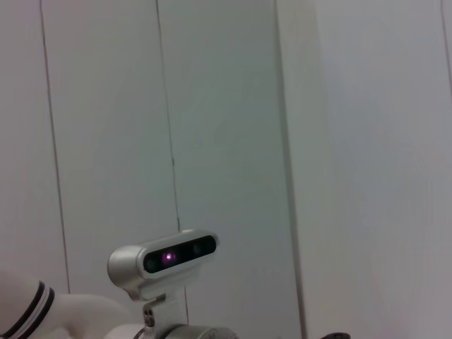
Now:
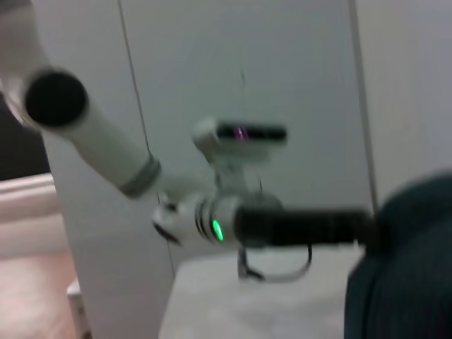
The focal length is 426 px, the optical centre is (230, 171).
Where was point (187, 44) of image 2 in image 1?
[116, 134]
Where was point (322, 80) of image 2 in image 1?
[251, 182]
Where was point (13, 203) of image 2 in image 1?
out of view
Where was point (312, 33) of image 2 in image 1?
[243, 135]
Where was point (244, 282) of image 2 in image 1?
out of view
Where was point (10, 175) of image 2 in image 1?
out of view
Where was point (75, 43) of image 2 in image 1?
out of view
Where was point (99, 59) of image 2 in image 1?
[18, 141]
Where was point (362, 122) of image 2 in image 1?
[290, 227]
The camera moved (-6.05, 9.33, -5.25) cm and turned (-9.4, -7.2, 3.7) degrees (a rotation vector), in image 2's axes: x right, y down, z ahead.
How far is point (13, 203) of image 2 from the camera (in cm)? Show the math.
In image 1: out of view, so can't triangulate
Depth by eye: about 395.8 cm
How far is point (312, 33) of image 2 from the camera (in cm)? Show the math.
In image 1: (243, 135)
Lens distortion: small
Corrected for the turn = (243, 135) rotated by (9.4, 7.2, -3.7) degrees = (294, 59)
Disparity in y = 59 - 33 = 26 px
Pixels from centre = 59 - 171 = -112 px
Depth = (focal length * move down - pixels from centre * move ahead) / disparity = (426 * 9.33 - (-112) * (-5.25)) / 26 = (3974.58 - 588) / 26 = 3386.58 / 26 = 130.3 cm
